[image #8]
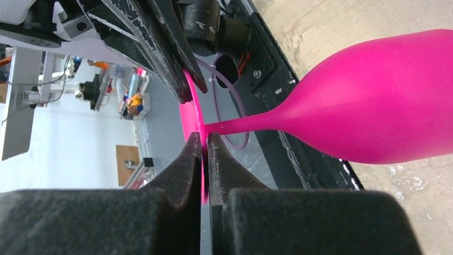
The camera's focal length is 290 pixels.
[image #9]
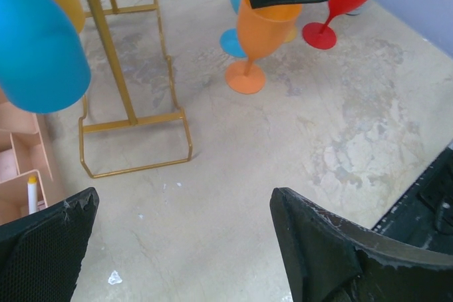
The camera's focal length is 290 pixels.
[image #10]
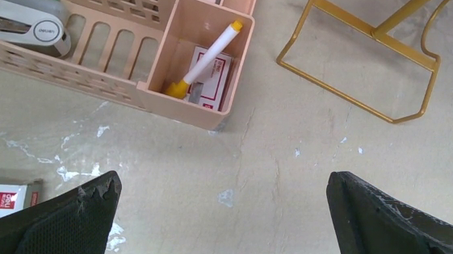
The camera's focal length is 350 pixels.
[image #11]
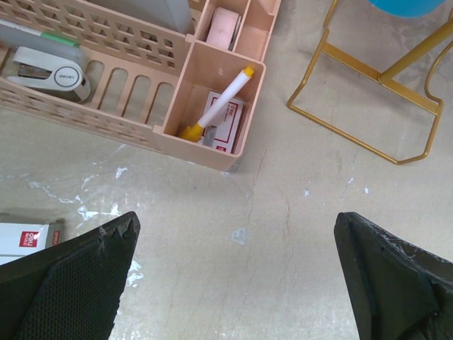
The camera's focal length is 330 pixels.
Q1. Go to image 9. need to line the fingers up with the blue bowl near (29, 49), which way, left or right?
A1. left

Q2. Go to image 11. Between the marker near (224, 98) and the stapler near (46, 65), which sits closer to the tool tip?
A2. marker

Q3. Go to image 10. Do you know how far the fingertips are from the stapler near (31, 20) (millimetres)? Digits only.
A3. 258

